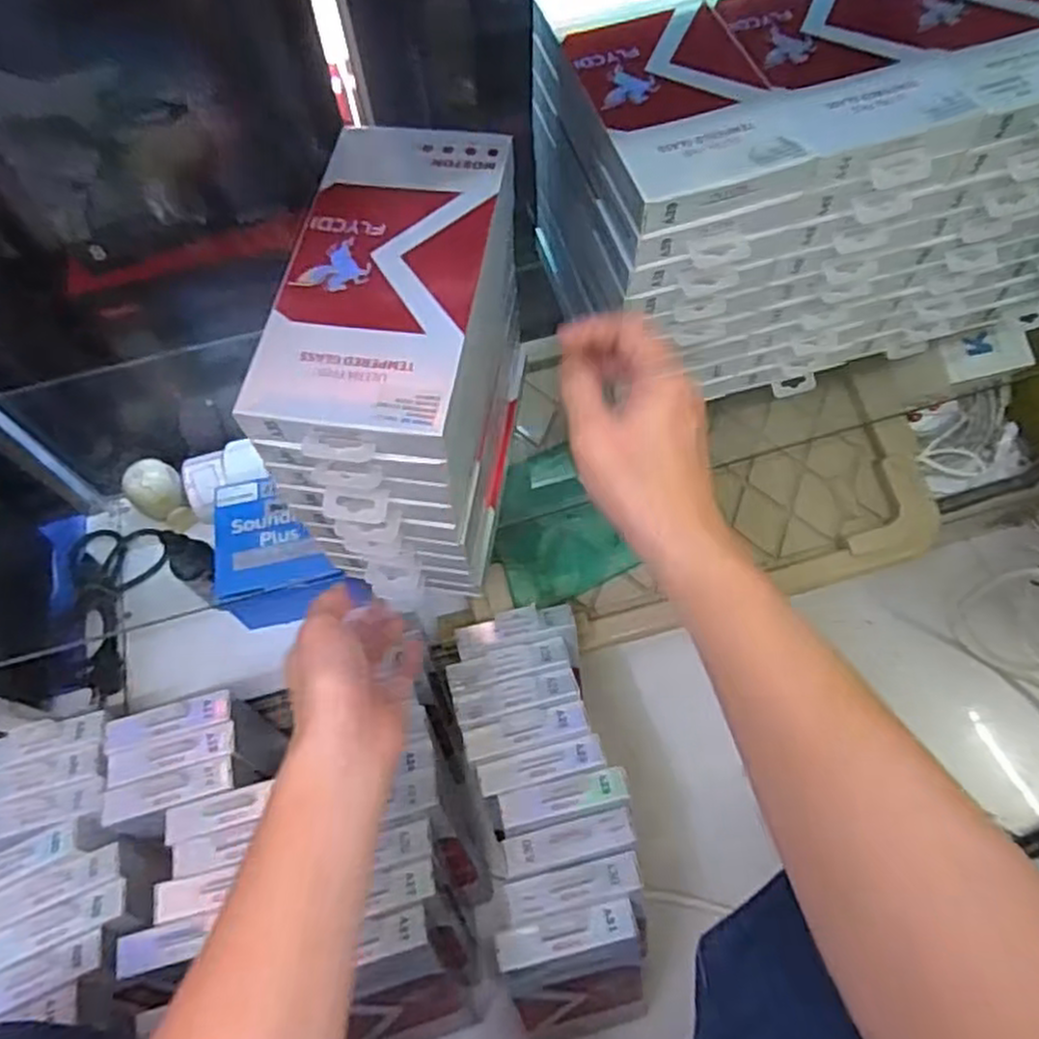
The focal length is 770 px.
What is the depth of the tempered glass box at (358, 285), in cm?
40.1
